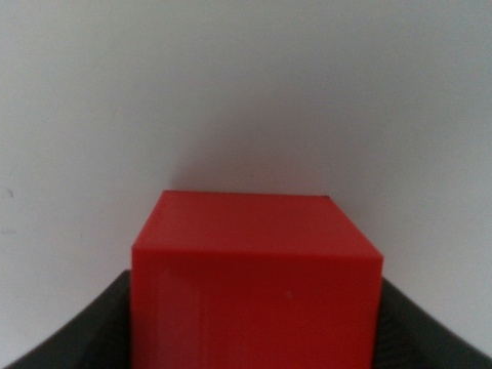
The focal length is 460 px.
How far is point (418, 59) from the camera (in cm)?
13.1
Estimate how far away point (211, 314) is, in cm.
9.8
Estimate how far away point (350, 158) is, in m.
0.14
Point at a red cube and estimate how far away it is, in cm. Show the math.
Position in the image: (256, 276)
Opposite edges: (131, 279), (380, 279)
Size in the image = 380 - 131 = 249 px
Physical size ~ 5.3 cm
Depth = focal length * physical size / size in the image = 460 * 5.3 / 249 = 9.8 cm
